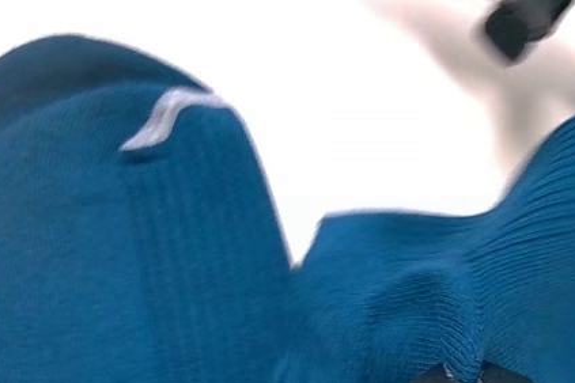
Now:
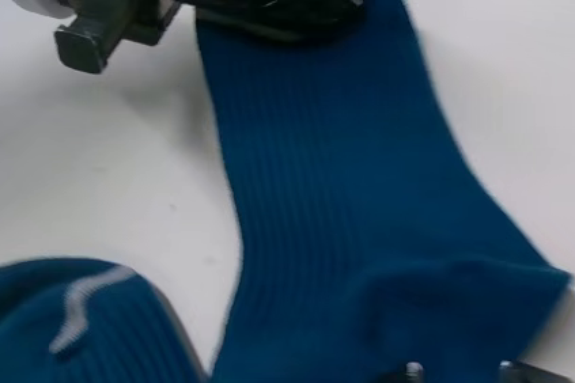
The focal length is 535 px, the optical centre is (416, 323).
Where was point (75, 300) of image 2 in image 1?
[164, 105]
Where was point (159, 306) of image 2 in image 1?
[252, 146]
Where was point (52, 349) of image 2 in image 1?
[126, 146]
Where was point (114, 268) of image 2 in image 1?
[208, 89]
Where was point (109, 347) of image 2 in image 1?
[192, 167]
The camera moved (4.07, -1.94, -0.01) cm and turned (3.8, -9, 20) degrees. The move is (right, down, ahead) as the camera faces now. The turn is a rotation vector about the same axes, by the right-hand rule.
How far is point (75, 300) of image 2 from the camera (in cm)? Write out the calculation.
In image 1: (164, 105)
Lens distortion: small
With the camera's turn undone = (164, 105) rotated by (-3.8, 9, -20) degrees = (215, 234)
Disparity in x = 215 - 75 = 140 px
Pixels from centre = 215 - 416 = -201 px
Depth = (focal length · move right - pixels from centre · move ahead) / disparity = (535 · 4.07 - (-201) · (-0.01)) / 140 = (2177.45 - 2.01) / 140 = 2175.44 / 140 = 15.5 cm
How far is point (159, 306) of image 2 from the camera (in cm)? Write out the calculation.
In image 1: (252, 146)
Lens distortion: small
With the camera's turn undone = (252, 146) rotated by (-3.8, 9, -20) degrees = (300, 239)
Disparity in x = 300 - 159 = 141 px
Pixels from centre = 300 - 416 = -116 px
Depth = (focal length · move right - pixels from centre · move ahead) / disparity = (535 · 4.07 - (-116) · (-0.01)) / 141 = (2177.45 - 1.16) / 141 = 2176.29 / 141 = 15.4 cm
